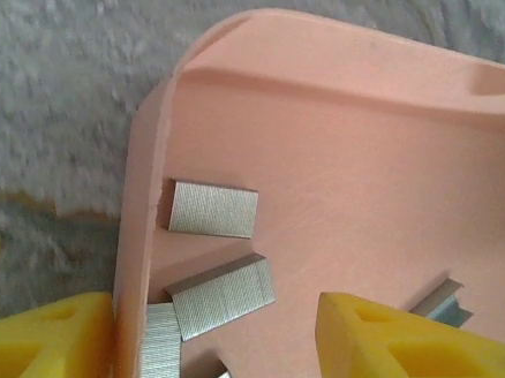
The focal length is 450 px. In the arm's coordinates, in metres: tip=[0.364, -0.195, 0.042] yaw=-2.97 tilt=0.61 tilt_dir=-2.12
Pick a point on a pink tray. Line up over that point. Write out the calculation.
Pink tray: at (407, 164)
Spot straight below the gripper: (187, 295)
Offset right in the image ≈ 0.077 m
Offset up in the image ≈ 0.029 m
Image right, in the arm's axes = (cos(yaw), sin(yaw)) = (cos(-2.97), sin(-2.97)) = (-0.985, -0.171)
Image up, in the arm's axes = (-sin(yaw), cos(yaw)) = (0.171, -0.985)
Move = offset right × image right + offset up × image up = 0.077 × (-0.985, -0.171) + 0.029 × (0.171, -0.985) = (-0.071, -0.042) m
Target = tip + move = (0.364, -0.195) + (-0.071, -0.042) = (0.293, -0.237) m
Distance to move = √((-0.071)² + (-0.042)²) = 0.082 m
Lined up before the move (within 0.02 m)? 0.082 ≥ 0.02, so no
